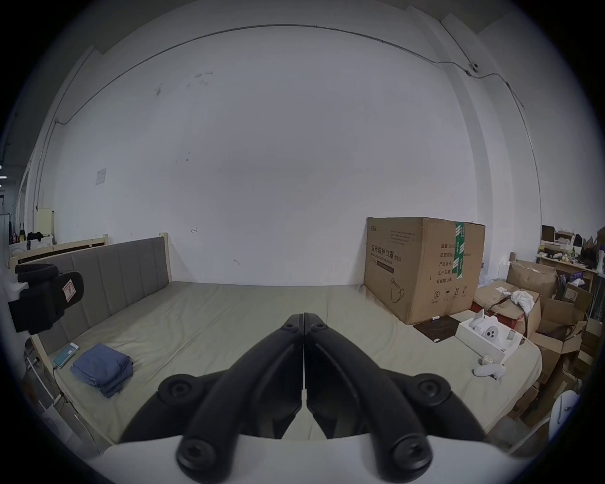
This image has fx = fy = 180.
greater camera distance (the surface at (335, 178), the surface at (437, 349)): the surface at (335, 178)
distance between the surface at (411, 211) and the surface at (335, 178): 0.663 meters
the surface at (226, 291) range from camera: 1.057 meters
